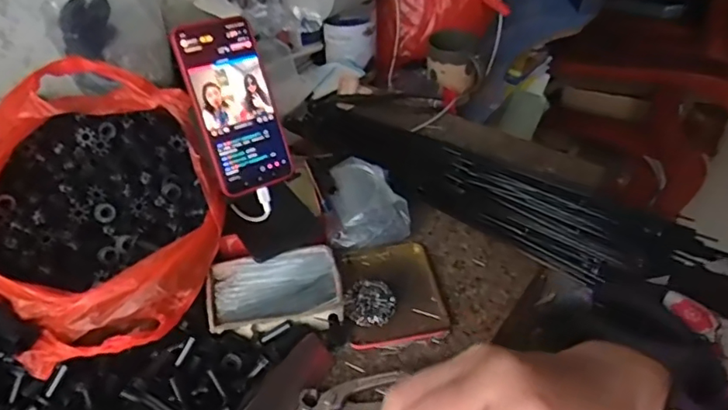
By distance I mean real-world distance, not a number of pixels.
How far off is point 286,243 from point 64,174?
0.23 meters

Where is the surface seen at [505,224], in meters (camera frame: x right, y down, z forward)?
(0.160, 0.022, 0.611)

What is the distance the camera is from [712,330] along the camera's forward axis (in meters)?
0.28

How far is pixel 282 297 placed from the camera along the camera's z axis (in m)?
0.54

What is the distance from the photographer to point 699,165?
1434 mm

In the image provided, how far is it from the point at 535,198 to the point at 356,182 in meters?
0.20

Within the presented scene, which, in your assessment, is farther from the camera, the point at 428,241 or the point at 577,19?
the point at 577,19

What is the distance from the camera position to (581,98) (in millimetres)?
1555

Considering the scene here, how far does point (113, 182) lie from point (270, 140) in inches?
6.24

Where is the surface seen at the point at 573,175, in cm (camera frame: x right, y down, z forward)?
(27.6, -3.8, 71.1)

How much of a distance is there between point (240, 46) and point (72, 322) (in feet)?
0.95

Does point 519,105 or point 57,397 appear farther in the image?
point 519,105

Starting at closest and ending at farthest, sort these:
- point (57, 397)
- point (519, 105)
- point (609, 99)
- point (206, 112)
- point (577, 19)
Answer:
point (57, 397)
point (206, 112)
point (519, 105)
point (577, 19)
point (609, 99)

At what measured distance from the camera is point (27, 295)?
446 millimetres

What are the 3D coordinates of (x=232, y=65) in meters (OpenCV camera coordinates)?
(-0.126, -0.133, 0.516)

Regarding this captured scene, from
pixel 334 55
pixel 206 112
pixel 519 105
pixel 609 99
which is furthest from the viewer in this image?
pixel 609 99

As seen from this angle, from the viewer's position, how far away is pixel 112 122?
1.810ft

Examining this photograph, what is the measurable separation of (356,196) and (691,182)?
4.126 feet

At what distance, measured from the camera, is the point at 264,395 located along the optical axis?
18.55 inches

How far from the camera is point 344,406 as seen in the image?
0.47 m

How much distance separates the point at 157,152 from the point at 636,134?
1.27 metres

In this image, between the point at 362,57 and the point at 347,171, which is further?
the point at 362,57

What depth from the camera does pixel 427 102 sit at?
83.8 centimetres
